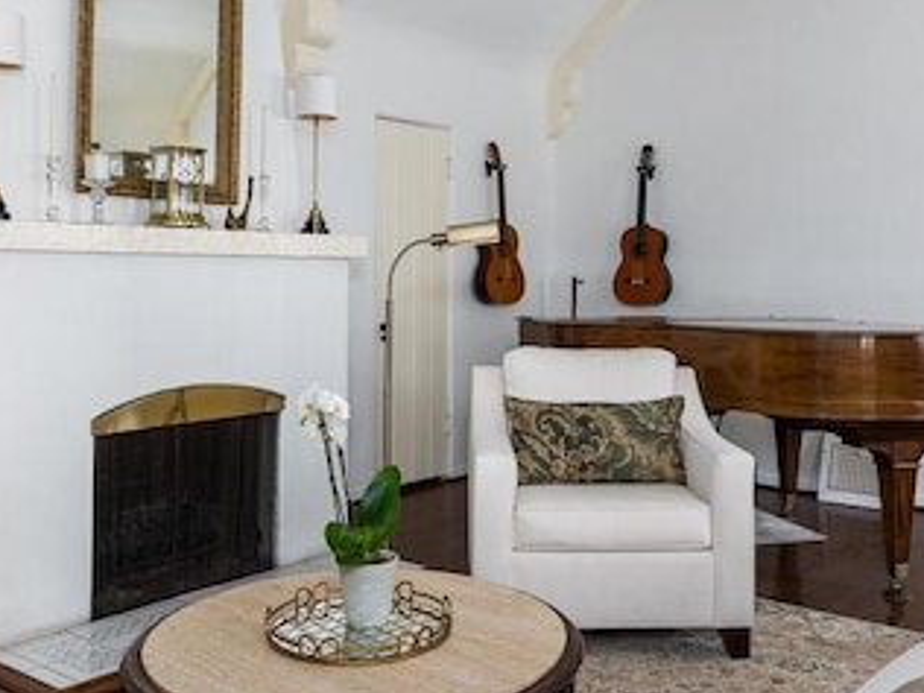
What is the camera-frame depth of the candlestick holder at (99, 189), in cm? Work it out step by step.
Edge pixels: (100, 145), (100, 223)
Real size parallel to the image plane ≈ 27.2 cm
Size in pixels = 223 − 145 = 78 px
Focal length ≈ 1040 px
Distance = focal length × real size / size in pixels = 1040 × 27.2 / 78 = 362.7 cm
